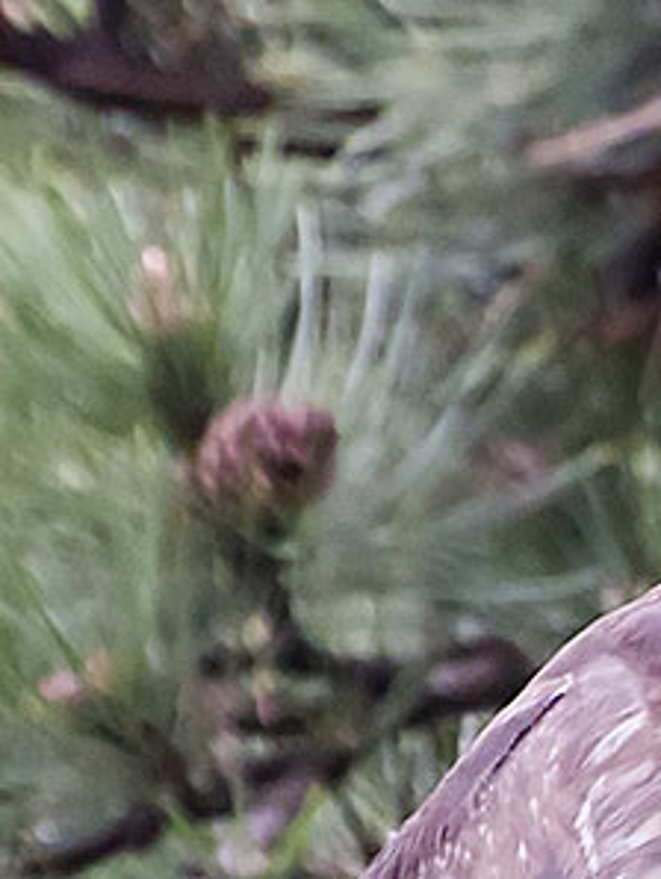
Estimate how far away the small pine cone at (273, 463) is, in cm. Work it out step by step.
Edge pixels: (190, 463), (335, 463)
True size ≈ 3.5 cm
Apparent size = 335 − 190 = 145 px
Focal length ≈ 42340 px
Distance = focal length × true size ÷ apparent size = 42340 × 3.5 ÷ 145 = 1022.0 cm
